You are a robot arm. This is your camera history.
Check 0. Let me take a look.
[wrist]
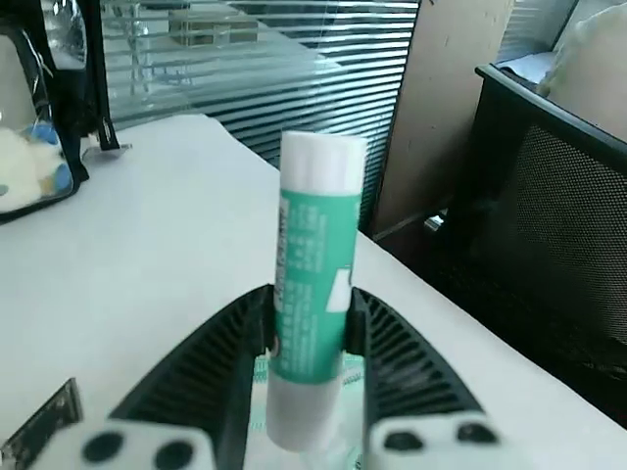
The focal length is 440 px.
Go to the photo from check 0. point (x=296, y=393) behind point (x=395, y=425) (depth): 5.0 centimetres
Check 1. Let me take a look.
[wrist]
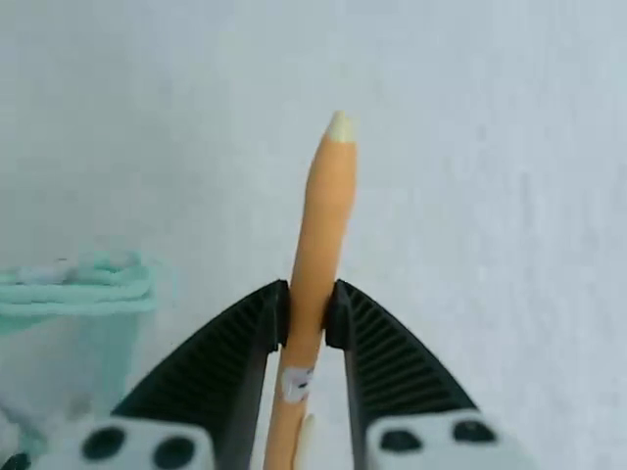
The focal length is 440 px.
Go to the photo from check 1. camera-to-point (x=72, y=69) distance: 25.7 centimetres
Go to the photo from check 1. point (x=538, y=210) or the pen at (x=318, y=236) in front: The pen at (x=318, y=236)
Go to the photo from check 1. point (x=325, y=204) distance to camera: 11.9 centimetres
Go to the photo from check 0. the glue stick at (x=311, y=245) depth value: 12.2 centimetres
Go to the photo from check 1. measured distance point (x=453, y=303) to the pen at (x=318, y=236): 14.4 centimetres
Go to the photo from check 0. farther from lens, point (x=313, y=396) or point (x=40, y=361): Point (x=40, y=361)
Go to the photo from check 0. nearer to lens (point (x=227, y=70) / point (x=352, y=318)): Point (x=352, y=318)
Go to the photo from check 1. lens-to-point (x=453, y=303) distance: 24.0 centimetres
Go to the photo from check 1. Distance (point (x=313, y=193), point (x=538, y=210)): 15.7 centimetres
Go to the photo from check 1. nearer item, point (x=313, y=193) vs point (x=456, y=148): Point (x=313, y=193)
